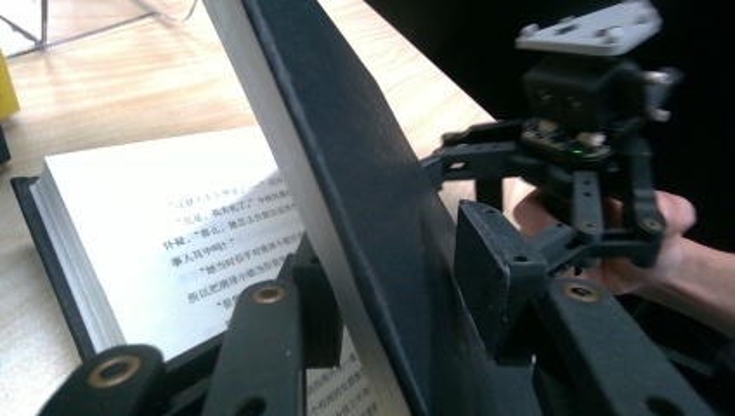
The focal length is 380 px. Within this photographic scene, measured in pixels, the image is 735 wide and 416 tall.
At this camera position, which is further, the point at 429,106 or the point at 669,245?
the point at 429,106

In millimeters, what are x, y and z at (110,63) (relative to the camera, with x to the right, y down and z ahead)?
(-144, -81, 208)

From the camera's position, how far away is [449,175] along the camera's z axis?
0.746ft

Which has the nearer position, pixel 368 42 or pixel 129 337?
pixel 129 337

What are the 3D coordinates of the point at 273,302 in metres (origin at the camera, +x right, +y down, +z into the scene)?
(-0.017, 0.017, 0.067)

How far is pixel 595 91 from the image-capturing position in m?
0.174

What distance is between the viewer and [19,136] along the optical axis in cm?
16.0

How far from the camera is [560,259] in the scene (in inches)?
6.08

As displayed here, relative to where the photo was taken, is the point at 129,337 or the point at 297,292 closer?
the point at 297,292

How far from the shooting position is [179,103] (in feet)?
0.713

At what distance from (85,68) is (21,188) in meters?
0.095

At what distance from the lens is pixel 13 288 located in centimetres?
12.9

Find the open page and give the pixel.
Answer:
(174,234)

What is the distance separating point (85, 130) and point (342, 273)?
0.585ft

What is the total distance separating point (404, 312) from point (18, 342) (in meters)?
0.136

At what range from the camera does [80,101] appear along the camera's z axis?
18.4 centimetres

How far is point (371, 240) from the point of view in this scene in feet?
0.227

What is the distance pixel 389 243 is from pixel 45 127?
0.179m
